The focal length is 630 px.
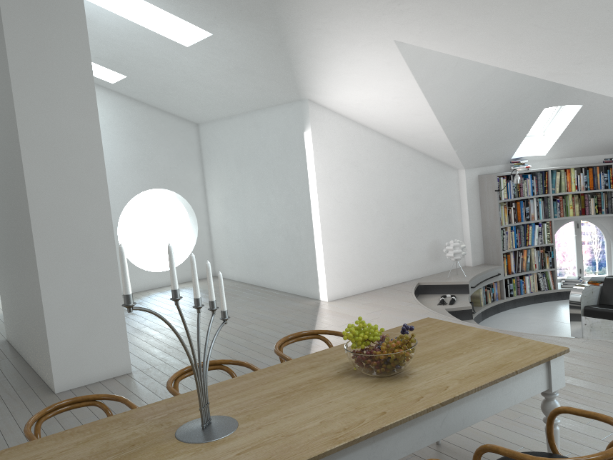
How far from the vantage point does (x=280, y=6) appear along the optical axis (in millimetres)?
5588

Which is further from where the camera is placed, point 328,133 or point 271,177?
point 271,177

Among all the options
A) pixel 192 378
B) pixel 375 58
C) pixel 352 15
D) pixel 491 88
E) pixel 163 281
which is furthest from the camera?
pixel 163 281

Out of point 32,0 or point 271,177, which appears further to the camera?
point 271,177

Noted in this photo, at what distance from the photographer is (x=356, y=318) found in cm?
728

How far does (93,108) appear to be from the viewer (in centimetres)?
585

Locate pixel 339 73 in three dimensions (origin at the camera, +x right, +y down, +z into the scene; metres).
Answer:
(0.36, -1.69, 6.83)

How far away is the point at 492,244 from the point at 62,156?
20.7 ft

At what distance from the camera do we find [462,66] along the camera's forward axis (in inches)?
260

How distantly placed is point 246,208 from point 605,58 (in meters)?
5.85

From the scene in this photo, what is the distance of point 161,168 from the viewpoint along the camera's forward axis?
34.1 feet

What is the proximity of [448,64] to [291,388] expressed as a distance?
4462mm

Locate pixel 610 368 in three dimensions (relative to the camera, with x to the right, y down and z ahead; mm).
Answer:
(2401, 1097, 4976)

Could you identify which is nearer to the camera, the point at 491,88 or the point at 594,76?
the point at 594,76

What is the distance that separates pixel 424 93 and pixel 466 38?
1516 mm

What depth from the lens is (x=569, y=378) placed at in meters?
4.87

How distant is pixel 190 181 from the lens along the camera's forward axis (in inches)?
421

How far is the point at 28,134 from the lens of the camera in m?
5.56

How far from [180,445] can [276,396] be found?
0.56 metres

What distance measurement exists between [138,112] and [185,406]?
7963mm

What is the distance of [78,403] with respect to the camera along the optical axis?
3.46 metres

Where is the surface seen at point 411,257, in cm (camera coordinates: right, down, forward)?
(149, 39, 902)

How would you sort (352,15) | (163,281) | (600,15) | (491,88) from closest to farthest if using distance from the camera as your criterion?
1. (600,15)
2. (352,15)
3. (491,88)
4. (163,281)
